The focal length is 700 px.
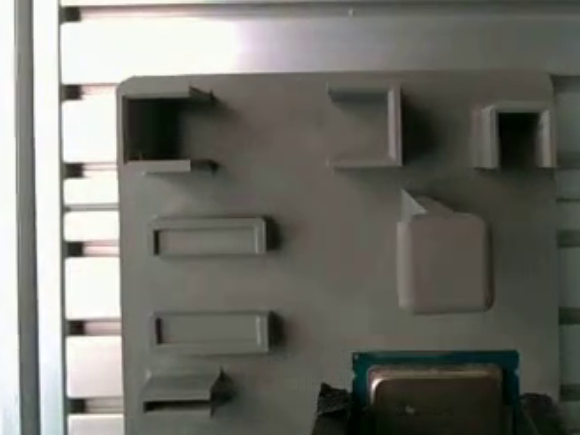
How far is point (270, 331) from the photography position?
353 mm

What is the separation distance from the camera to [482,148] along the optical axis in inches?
12.44

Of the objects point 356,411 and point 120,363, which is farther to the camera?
point 120,363

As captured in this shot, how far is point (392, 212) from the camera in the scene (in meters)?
0.347

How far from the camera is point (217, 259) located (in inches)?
14.11

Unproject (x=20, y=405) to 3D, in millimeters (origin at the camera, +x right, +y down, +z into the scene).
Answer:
(-134, 94, 387)

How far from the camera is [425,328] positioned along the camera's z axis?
0.350 m

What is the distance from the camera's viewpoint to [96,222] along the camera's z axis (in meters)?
0.374

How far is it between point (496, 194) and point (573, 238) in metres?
0.048

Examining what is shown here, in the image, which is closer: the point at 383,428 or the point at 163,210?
the point at 383,428

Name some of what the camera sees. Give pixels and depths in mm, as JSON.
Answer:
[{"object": "grey fixture plate", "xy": [293, 279], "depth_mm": 357}]

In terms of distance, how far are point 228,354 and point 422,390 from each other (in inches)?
8.73

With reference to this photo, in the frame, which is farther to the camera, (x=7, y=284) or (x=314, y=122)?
(x=7, y=284)

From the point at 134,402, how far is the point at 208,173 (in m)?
0.120

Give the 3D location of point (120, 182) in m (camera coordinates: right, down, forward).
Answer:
(-0.083, -0.018, 0.363)

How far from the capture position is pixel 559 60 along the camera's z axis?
0.335 m

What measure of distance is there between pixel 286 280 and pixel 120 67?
0.449ft

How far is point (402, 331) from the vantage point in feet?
1.154
